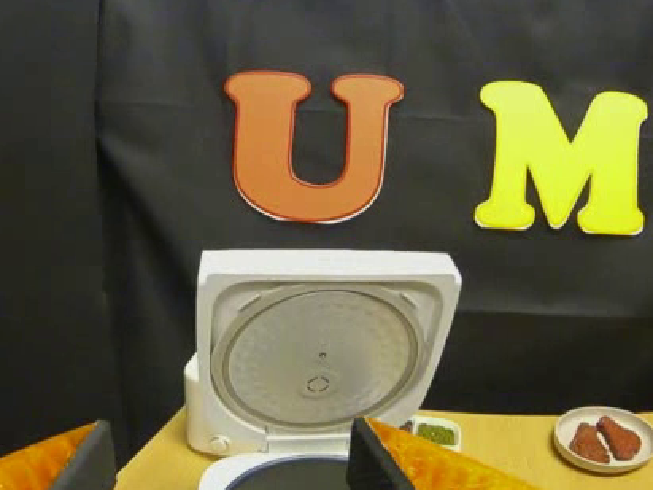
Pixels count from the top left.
camera depth of the surface at column 51, row 330	30 in
the surface at column 566, row 75 distance to camera	31 in
the surface at column 390, row 53 camera distance	32 in
